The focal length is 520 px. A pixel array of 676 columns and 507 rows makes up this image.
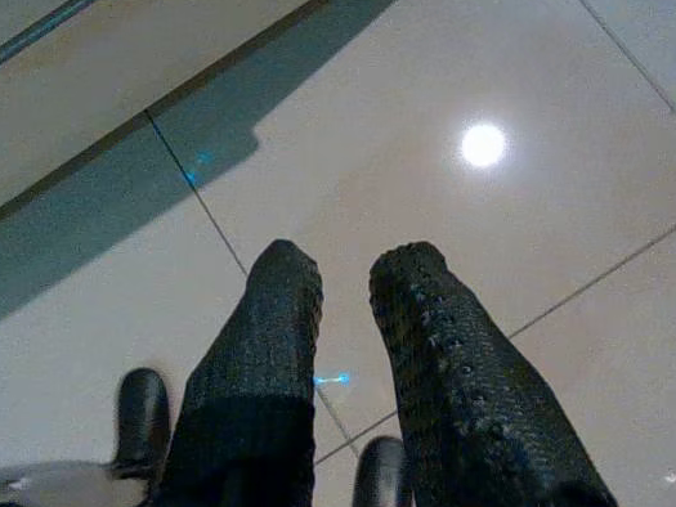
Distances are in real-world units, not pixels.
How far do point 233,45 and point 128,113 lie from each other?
172mm

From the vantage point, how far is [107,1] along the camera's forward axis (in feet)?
1.47

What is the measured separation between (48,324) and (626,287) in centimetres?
75.2

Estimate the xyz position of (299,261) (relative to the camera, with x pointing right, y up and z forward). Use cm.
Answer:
(-0.7, -0.1, 9.8)

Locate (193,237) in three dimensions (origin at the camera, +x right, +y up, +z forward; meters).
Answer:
(-0.193, 0.022, 0.692)

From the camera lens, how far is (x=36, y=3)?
0.41 metres

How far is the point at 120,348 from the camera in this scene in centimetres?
68.1

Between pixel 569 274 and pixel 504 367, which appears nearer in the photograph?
pixel 504 367

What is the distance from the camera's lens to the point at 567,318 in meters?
0.67

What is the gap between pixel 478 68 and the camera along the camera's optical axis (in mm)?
701

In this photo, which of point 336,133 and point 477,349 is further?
point 336,133

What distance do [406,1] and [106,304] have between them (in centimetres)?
58.2

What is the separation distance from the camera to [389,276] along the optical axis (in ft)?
0.29

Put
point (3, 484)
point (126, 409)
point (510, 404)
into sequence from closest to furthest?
point (510, 404) < point (3, 484) < point (126, 409)

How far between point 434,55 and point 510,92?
4.45 inches

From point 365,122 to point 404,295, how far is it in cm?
63.9

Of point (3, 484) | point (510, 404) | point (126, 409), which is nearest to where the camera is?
point (510, 404)

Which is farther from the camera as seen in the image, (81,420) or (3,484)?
(81,420)

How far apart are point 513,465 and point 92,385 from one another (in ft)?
2.37

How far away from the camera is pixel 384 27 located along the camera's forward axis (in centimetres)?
70.7

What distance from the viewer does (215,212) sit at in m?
0.69

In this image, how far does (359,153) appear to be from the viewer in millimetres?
689

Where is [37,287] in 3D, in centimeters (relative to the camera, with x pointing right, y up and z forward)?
(-41.0, -4.7, 69.8)
